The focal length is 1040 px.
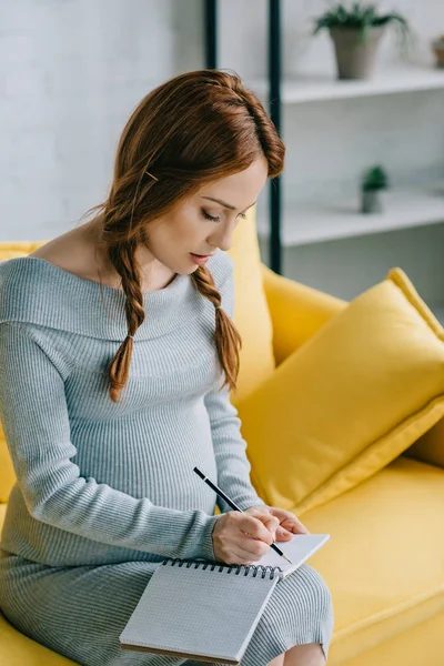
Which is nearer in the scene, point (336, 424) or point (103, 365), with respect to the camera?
point (103, 365)

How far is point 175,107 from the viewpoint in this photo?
1.29 meters

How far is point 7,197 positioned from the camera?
287 cm

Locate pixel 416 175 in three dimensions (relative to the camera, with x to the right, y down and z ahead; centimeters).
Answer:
(68, -55, 362)

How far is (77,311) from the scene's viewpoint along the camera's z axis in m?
1.35

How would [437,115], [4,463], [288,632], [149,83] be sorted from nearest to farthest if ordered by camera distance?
[288,632] < [4,463] < [149,83] < [437,115]

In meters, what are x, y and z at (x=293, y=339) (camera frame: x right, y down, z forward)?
(0.15, 0.01, 2.17)

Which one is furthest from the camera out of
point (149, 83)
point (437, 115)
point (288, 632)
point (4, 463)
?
point (437, 115)

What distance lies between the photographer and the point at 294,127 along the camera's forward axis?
10.9 ft

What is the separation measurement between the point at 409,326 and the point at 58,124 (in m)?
1.37

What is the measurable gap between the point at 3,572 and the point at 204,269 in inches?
20.6

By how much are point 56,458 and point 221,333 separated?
337 millimetres

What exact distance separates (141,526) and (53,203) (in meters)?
1.78

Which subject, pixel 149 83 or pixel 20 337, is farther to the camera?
pixel 149 83

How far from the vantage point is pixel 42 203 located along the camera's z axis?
2.94 metres

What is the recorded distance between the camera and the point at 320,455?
184 cm

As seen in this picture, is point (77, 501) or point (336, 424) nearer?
point (77, 501)

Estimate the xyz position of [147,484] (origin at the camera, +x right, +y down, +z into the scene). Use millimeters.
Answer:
(-103, 209, 1434)

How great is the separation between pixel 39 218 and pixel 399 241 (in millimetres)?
1336

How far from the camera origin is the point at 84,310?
53.7 inches

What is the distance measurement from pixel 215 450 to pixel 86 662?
0.41 metres

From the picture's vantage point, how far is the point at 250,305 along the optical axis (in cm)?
207

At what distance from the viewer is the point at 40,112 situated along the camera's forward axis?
285cm
